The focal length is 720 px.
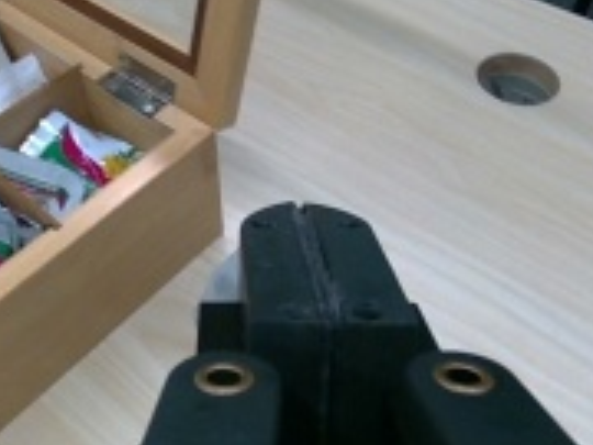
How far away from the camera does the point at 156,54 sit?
321 millimetres

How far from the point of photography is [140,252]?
314mm

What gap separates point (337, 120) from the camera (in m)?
0.426

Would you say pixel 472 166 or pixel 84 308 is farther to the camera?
pixel 472 166

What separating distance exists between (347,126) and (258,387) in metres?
0.361

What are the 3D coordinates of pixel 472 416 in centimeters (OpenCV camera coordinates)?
(1.6, 1.8, 6.7)

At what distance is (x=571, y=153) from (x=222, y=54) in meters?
0.220

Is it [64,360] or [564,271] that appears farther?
[564,271]

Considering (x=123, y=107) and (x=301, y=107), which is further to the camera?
(x=301, y=107)

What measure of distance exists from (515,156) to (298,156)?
121mm

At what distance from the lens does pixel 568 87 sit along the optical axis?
451 millimetres

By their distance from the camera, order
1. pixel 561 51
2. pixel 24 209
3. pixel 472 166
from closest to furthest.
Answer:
pixel 24 209 < pixel 472 166 < pixel 561 51

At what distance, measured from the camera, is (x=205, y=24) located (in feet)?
0.968

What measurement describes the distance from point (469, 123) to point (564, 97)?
0.216 feet

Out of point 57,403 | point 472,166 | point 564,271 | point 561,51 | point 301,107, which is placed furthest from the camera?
point 561,51

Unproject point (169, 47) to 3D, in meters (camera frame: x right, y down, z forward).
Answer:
(-0.058, -0.079, 0.320)

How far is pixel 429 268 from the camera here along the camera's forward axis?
36.1cm

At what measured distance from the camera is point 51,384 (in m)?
0.312

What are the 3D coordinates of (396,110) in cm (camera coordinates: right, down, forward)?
(5.9, -6.7, 43.2)

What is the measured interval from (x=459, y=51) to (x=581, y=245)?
6.31 inches

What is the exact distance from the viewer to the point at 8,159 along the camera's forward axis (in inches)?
11.67

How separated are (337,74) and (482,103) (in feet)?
0.293

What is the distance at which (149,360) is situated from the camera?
323mm
